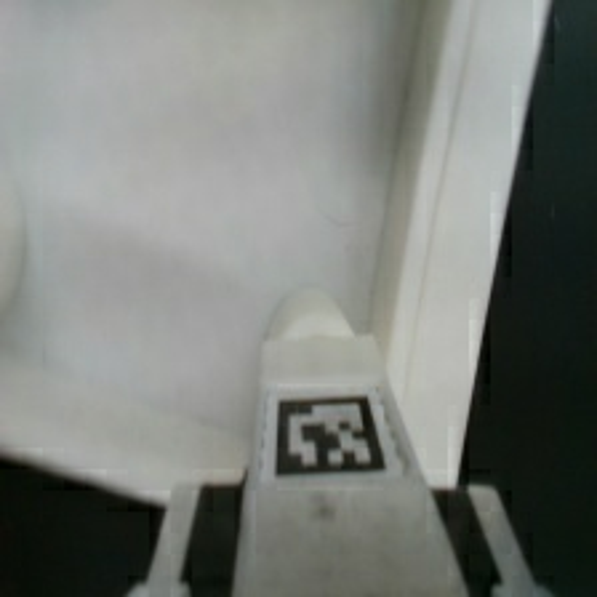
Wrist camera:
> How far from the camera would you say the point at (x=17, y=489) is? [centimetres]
Approx. 15.0 centimetres.
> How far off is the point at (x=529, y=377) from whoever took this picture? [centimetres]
Approx. 16.1 centimetres.
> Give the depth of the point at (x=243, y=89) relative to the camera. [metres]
Approx. 0.140 metres.
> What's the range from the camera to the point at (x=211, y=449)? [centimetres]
Approx. 14.0 centimetres.
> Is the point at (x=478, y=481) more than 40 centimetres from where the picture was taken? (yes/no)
No.
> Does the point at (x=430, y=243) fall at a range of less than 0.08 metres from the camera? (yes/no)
No.
